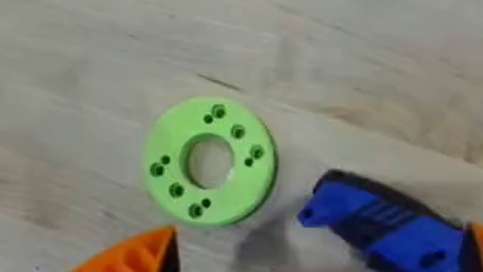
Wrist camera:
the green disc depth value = 38 centimeters
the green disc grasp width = 9 centimeters
